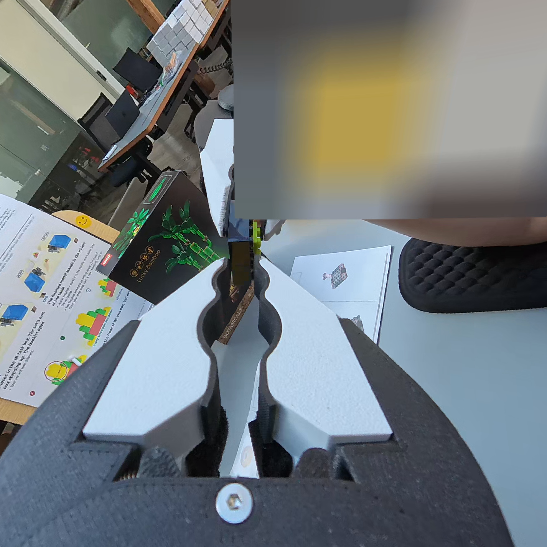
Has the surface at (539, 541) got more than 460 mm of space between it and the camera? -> No.
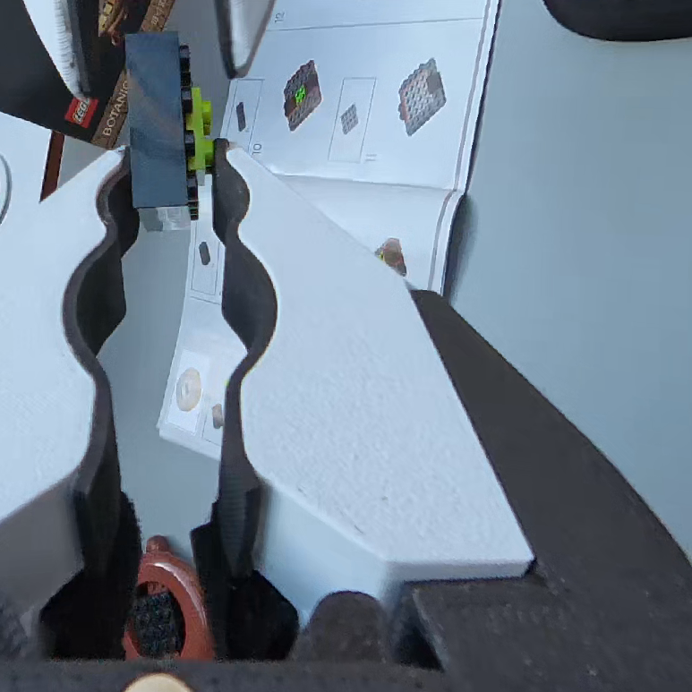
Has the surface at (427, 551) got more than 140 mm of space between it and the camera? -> No.
